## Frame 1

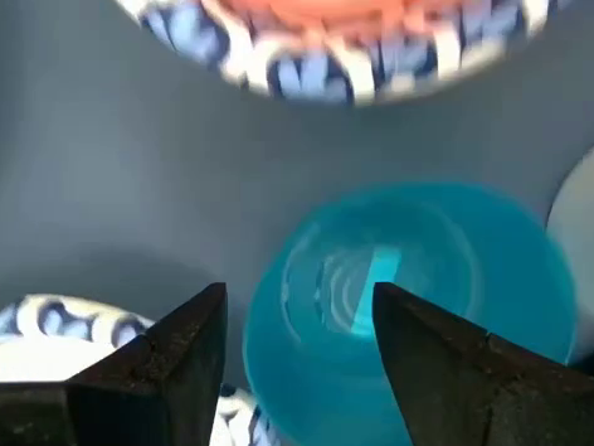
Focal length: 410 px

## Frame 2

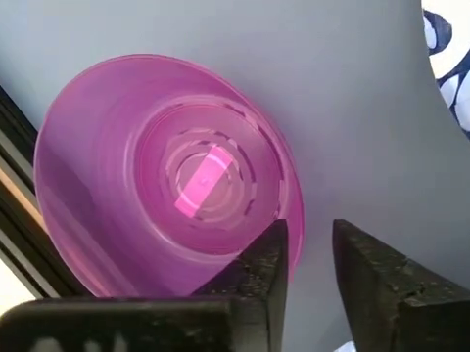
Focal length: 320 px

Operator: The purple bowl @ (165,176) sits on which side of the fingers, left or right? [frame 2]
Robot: For the purple bowl @ (165,176), it's left.
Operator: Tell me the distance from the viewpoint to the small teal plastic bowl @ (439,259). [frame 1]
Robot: Estimated at 7 in.
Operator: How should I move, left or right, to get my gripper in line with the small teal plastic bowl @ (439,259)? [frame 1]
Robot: For the small teal plastic bowl @ (439,259), it's right.
